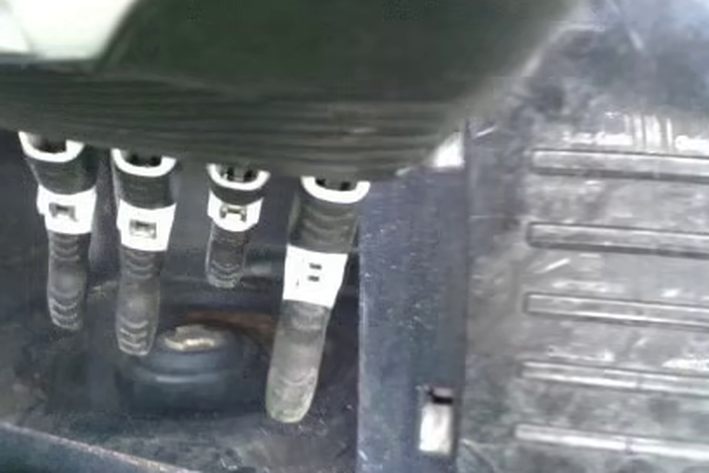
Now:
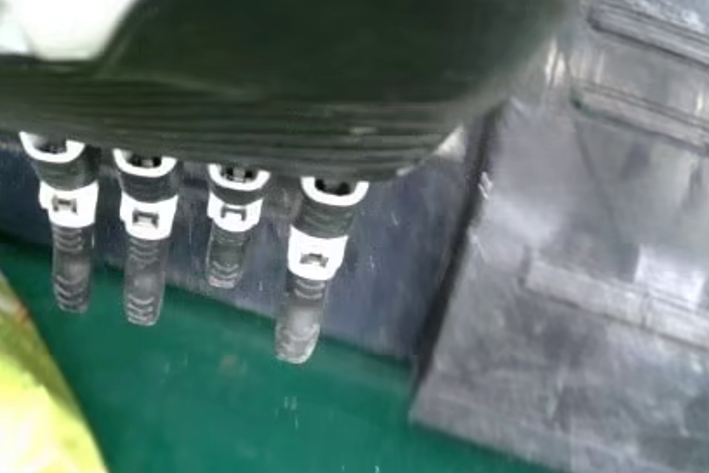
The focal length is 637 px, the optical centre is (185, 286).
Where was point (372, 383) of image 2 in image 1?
out of view
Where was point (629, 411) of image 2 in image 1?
out of view
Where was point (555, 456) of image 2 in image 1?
out of view
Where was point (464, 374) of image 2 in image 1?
out of view
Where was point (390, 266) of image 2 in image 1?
out of view
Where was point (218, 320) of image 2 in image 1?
out of view
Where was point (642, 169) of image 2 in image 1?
out of view
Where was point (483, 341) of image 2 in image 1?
out of view
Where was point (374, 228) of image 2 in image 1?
out of view
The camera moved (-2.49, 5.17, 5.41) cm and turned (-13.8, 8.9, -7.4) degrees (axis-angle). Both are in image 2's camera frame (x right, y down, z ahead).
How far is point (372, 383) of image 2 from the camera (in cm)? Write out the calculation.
Match in image 1: out of view, so can't triangulate
Depth ~ 20.3 cm
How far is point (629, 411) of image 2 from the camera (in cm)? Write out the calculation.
Match in image 1: out of view, so can't triangulate
Depth ~ 13.8 cm
